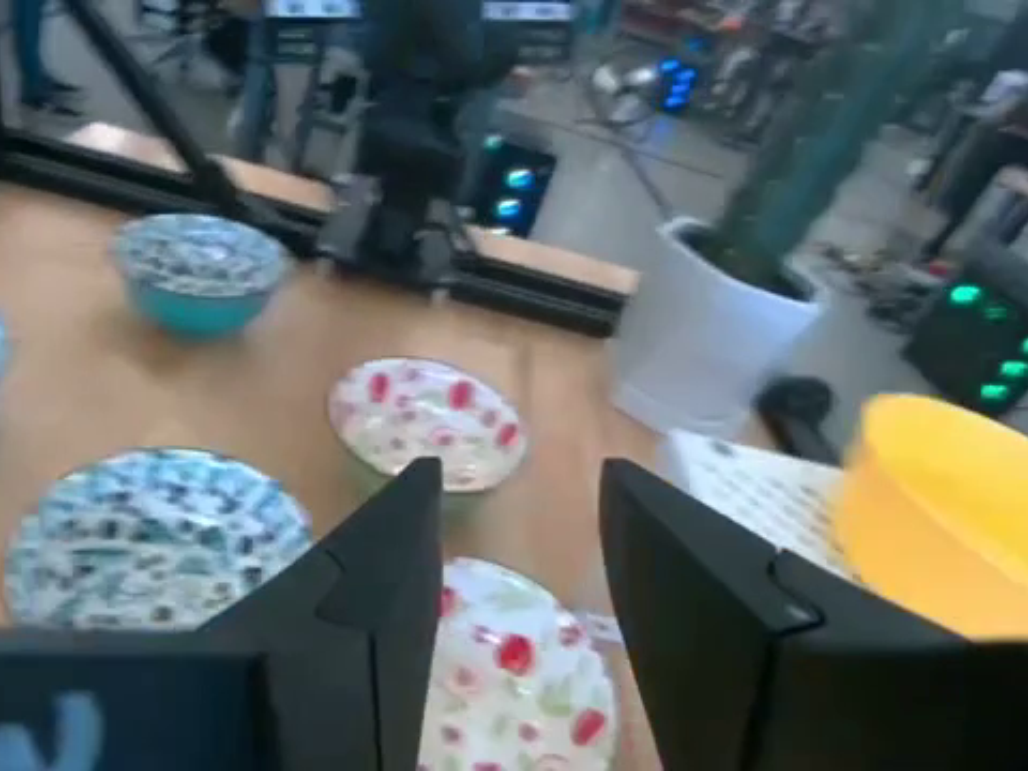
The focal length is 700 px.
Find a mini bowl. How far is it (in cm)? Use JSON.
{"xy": [200, 264], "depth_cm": 56.5}
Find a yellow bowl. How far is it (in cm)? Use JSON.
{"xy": [960, 480], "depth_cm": 31.0}
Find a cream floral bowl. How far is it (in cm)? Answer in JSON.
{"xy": [523, 697], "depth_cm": 34.3}
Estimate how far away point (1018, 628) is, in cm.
23.5
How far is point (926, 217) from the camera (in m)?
3.77
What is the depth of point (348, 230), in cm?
66.1
